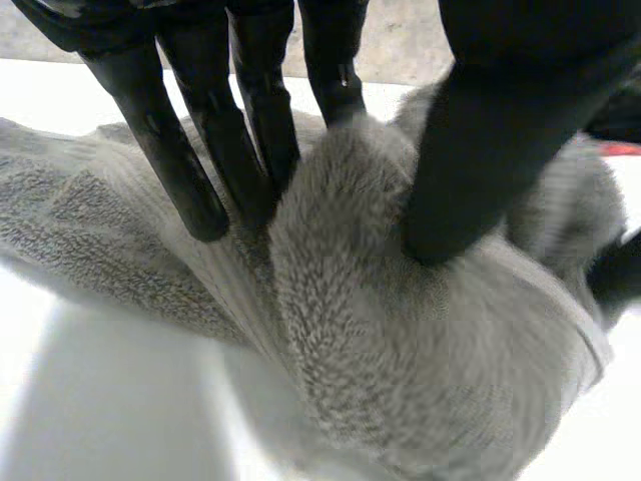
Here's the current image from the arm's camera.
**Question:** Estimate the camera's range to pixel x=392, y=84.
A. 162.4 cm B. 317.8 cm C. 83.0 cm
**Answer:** C.

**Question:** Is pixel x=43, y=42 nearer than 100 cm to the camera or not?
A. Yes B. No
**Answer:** A.

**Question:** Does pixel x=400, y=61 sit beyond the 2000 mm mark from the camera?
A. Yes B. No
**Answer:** B.

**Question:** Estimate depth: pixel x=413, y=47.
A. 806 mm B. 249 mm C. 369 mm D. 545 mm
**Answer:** A.

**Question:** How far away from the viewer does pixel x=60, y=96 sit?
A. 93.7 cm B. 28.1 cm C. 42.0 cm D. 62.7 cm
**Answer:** C.

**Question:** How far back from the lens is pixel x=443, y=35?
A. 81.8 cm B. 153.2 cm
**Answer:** A.

